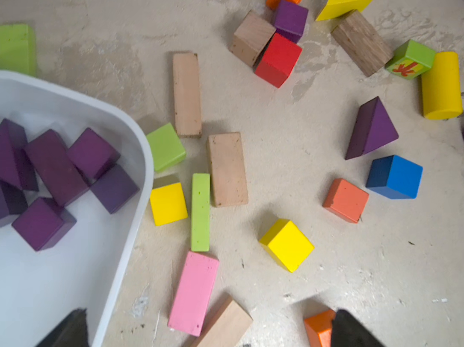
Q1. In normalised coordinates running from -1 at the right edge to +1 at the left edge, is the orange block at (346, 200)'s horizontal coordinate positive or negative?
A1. negative

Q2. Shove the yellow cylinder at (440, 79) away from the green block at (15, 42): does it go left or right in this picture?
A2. right

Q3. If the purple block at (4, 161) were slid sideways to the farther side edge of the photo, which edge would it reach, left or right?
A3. right

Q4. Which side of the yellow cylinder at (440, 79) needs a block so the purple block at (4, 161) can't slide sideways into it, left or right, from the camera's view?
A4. left

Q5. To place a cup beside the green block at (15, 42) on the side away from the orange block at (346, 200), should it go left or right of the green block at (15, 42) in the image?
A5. left

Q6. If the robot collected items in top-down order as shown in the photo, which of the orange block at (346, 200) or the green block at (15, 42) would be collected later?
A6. the orange block

